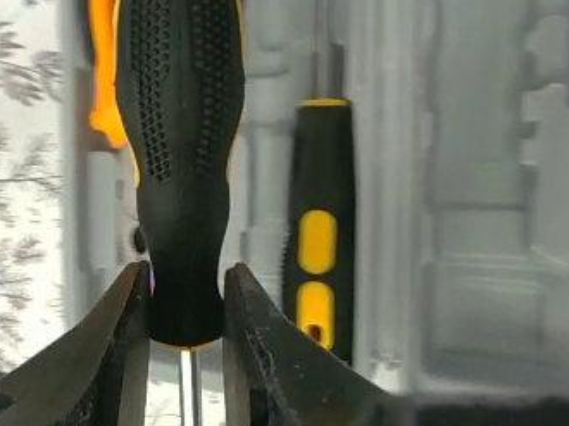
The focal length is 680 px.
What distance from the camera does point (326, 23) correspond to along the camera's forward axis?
0.216 m

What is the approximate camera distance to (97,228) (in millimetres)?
264

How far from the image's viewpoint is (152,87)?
118 mm

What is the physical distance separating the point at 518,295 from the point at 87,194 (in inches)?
6.19

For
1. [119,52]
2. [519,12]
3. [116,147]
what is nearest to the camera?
[119,52]

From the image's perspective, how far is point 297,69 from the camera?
0.223 m

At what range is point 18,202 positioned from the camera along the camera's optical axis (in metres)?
0.291

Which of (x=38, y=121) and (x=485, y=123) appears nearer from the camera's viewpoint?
(x=485, y=123)

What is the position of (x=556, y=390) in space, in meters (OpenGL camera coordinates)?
(0.077, -0.051, -0.207)

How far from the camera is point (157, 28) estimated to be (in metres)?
0.115

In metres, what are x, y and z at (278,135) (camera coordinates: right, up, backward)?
(-0.002, 0.026, -0.223)

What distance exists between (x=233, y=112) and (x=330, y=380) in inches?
2.26

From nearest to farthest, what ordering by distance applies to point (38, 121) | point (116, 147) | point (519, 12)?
point (519, 12)
point (116, 147)
point (38, 121)

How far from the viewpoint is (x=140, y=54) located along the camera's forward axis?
117 mm

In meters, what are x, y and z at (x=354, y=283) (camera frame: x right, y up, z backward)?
(0.020, -0.021, -0.209)

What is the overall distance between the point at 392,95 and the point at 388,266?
0.165 ft

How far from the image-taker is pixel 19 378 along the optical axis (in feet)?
0.271

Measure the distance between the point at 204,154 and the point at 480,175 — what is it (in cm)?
11.6

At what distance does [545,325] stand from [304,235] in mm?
75

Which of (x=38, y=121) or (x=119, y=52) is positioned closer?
(x=119, y=52)

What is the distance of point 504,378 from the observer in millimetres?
206

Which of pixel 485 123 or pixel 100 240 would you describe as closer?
pixel 485 123

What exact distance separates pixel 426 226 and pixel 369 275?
0.99 inches
